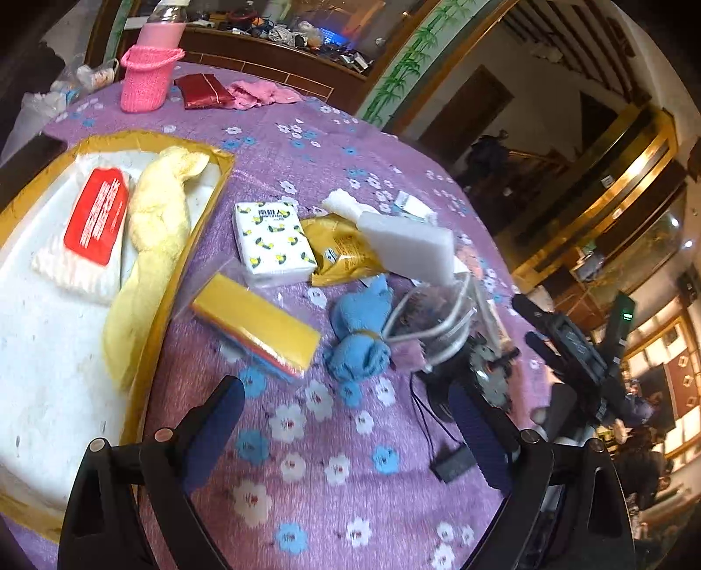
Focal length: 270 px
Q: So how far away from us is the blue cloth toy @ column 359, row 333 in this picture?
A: 188 mm
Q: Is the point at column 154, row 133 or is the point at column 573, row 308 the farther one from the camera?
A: the point at column 573, row 308
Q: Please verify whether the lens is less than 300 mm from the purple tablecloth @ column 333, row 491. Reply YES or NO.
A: YES
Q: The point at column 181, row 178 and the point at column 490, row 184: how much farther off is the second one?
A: 2559 mm
